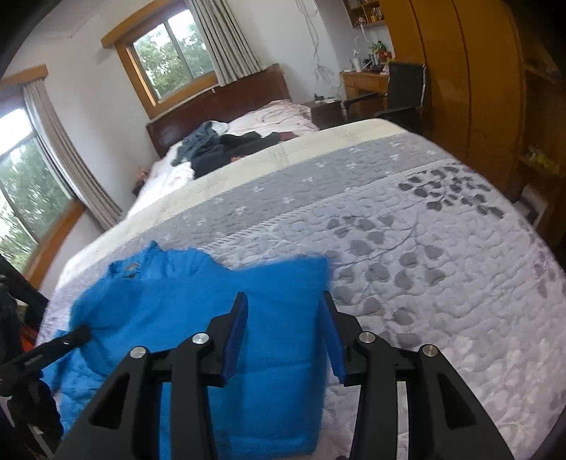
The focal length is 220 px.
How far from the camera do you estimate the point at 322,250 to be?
0.880 feet

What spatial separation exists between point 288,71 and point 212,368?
2.957 metres

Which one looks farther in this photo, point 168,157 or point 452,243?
point 168,157

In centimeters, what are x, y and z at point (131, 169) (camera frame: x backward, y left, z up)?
(-239.4, 217.5, 101.6)

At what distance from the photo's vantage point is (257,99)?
86.63 inches

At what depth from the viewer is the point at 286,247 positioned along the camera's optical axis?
0.290 meters

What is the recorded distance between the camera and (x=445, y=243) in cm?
20.8

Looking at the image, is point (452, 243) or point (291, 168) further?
point (291, 168)

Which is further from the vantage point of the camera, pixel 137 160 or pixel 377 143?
pixel 137 160

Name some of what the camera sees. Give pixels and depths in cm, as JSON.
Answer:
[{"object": "bed quilt", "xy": [424, 265], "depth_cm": 20.4}, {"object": "headboard", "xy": [219, 106], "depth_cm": 218.3}]

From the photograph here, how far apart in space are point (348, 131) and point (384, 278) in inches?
16.99

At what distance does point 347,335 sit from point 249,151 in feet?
2.684

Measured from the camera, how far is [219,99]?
2.132 metres

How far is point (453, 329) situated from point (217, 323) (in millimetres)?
209

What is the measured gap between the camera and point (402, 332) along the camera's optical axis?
6.72 inches

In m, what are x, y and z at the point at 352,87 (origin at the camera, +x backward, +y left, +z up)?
(-2.020, -0.811, 1.830)

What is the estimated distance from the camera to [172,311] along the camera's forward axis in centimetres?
20.8

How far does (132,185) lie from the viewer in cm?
235.4
